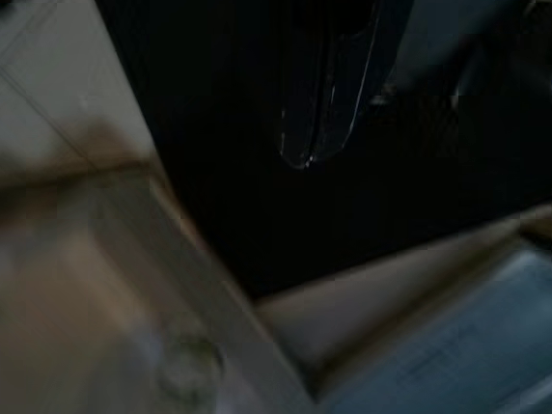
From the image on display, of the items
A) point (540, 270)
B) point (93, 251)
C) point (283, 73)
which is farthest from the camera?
point (540, 270)

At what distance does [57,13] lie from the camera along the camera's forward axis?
25.24 inches

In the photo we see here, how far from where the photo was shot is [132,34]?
0.65 m

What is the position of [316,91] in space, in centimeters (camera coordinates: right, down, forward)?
(0.8, -2.3, 7.6)

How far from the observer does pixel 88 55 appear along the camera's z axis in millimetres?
655

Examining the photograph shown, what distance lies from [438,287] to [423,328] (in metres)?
0.09

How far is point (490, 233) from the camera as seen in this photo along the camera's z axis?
677mm

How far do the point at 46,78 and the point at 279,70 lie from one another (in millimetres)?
743

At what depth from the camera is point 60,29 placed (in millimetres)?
647

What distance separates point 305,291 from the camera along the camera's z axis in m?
0.73

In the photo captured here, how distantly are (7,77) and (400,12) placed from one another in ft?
2.64

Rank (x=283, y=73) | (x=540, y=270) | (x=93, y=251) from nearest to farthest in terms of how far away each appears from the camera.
(x=283, y=73)
(x=93, y=251)
(x=540, y=270)

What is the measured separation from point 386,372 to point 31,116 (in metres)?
0.76

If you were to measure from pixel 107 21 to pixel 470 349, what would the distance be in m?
0.77

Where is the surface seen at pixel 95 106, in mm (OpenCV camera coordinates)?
(-320, -178, 674)

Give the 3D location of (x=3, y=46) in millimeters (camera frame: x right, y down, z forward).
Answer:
(-470, -276, 656)

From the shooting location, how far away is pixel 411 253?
69.6 cm

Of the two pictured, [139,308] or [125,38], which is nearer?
[139,308]

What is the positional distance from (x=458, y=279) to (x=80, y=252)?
60.1 cm

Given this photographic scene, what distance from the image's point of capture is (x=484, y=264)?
0.65 m

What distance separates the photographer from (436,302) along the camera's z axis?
0.67 meters

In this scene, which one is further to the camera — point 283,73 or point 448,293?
point 448,293

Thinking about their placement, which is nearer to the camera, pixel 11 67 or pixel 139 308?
pixel 139 308
